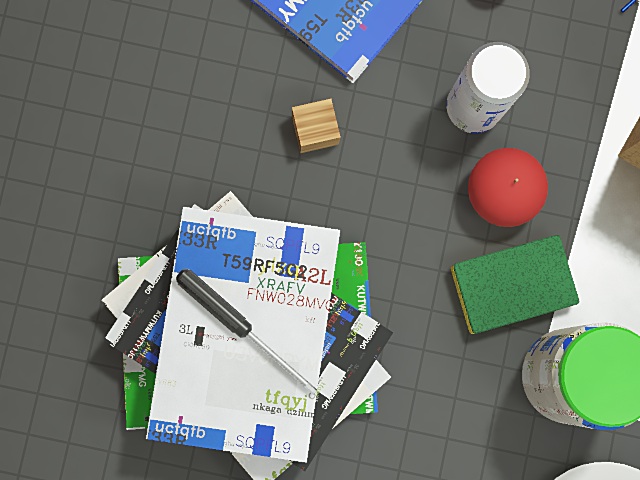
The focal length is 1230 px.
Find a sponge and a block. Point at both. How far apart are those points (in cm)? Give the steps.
Sponge: at (514, 284), depth ≈ 111.3 cm
Block: at (315, 125), depth ≈ 111.1 cm
Offset in the image plane ≈ 23.0 cm
Depth offset = 111.3 - 111.1 = 0.2 cm
Total distance = √(offset in the image plane² + depth offset²) = √(23.0² + 0.2²) = 23.0 cm
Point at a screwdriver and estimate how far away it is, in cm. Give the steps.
Location: (231, 318)
Edge pixels: (179, 272), (315, 392)
Span in pixels = √((315 - 179)² + (392 - 272)²) = 181 px
Real span ≈ 15.2 cm
Depth = focal length · real span / span in pixels = 1230 · 15.2 / 181 = 103.3 cm
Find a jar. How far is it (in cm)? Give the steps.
Location: (585, 376)
Edge pixels: (581, 326), (581, 425)
Span in pixels = 425 - 326 = 99 px
Real span ≈ 8.0 cm
Depth = focal length · real span / span in pixels = 1230 · 8.0 / 99 = 99.4 cm
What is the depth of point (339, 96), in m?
1.152
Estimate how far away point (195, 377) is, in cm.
103.9
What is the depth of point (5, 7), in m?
1.151
